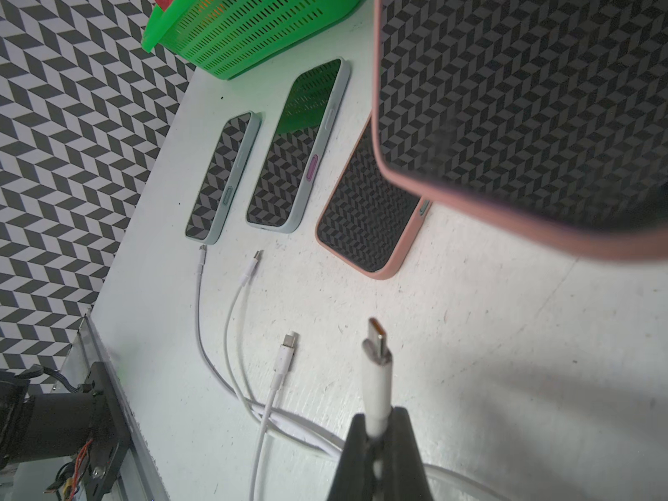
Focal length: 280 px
**Question:** How far are the spot at pixel 217,383 and the table at 498,346 from each other? Report lengths in cm. Just the number.
**Answer:** 21.6

**Question:** Estimate depth: the table at 498,346. Report lengths in cm. Just the number.
**Answer:** 11.5

**Question:** Distance of the spot at pixel 352,318 relative to the spot at pixel 402,464? Report lengths in cm. Just the number.
**Answer:** 10.8

**Question:** Range to the spot at pixel 450,345? Report lengths in cm. Just the number.
**Answer:** 12.8

**Question:** What's the depth to the spot at pixel 217,383? Report lengths in cm. Just the number.
**Answer:** 23.5

**Question:** Okay, how far behind the spot at pixel 402,464 does the spot at pixel 352,318 sit? Report lengths in cm. Just the number.
**Answer:** 10.8

